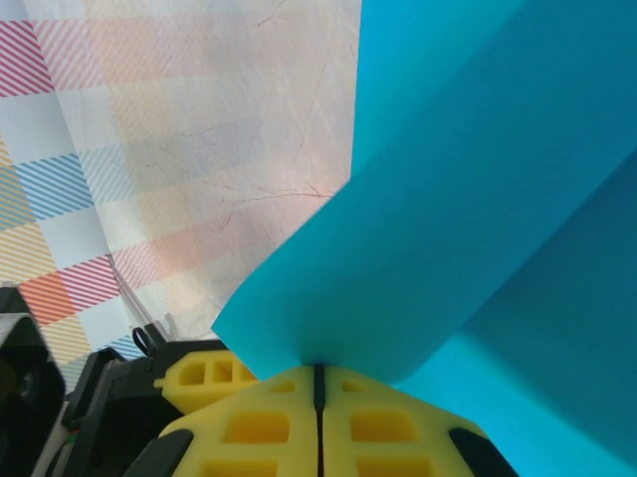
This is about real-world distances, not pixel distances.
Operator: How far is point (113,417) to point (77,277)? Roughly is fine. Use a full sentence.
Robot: Point (77,277) lies at a distance from point (113,417) of about 591 millimeters.
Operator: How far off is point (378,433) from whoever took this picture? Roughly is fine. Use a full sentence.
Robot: The photo places point (378,433) at a depth of 72 millimeters.
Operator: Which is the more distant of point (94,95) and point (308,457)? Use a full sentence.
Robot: Of point (94,95) and point (308,457), the camera is farther from point (94,95).
